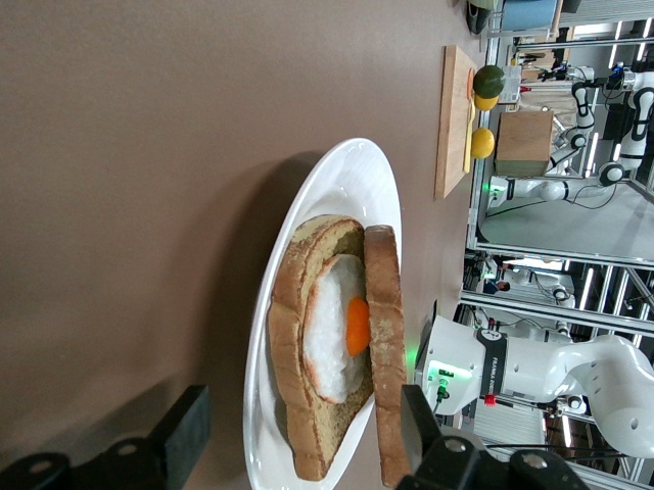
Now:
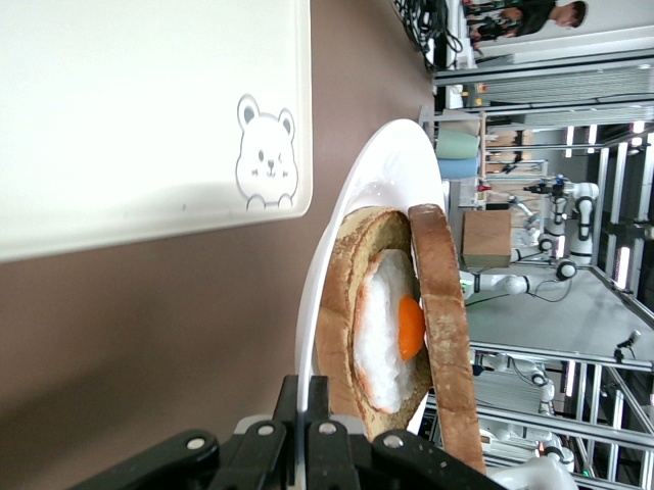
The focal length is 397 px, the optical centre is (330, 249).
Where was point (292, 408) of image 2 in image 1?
on the gripper
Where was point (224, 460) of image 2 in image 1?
on the gripper
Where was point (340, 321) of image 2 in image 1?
moved
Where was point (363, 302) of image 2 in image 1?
moved
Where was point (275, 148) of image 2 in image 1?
out of view
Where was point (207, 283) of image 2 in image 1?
out of view
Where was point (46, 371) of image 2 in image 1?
out of view
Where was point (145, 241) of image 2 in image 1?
out of view
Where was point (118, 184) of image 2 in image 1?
out of view
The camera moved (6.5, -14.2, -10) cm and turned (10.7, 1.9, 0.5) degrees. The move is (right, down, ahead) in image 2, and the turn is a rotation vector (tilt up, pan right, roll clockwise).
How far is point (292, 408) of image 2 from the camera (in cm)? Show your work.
Same point in image 1: it moves with the camera, so can't triangulate
Depth by eye ~ 13.4 cm
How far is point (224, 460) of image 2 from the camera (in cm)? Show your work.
Same point in image 1: it moves with the camera, so can't triangulate
Depth by eye ~ 10.2 cm
